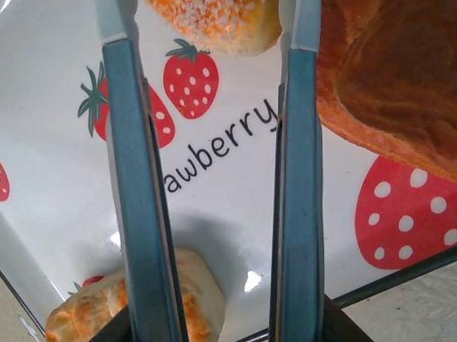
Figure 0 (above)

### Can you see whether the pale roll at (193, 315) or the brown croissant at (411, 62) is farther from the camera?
the pale roll

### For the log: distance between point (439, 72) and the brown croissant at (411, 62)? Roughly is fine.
1 cm

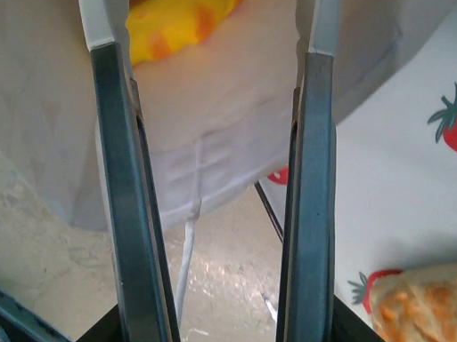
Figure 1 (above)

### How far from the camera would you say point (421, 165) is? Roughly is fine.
25 cm

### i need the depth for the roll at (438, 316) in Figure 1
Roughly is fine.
21 cm

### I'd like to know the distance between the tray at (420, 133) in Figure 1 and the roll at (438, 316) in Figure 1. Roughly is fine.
12 cm

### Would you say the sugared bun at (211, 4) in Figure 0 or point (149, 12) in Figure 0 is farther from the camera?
point (149, 12) in Figure 0

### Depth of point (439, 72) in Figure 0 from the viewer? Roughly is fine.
11 cm

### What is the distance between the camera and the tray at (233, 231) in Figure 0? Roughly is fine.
20 cm

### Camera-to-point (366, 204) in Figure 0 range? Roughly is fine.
17 cm

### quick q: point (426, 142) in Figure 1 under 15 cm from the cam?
no

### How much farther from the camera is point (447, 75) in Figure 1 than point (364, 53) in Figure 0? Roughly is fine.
12 cm

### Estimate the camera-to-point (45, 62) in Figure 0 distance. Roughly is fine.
21 cm

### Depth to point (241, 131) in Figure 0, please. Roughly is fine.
19 cm

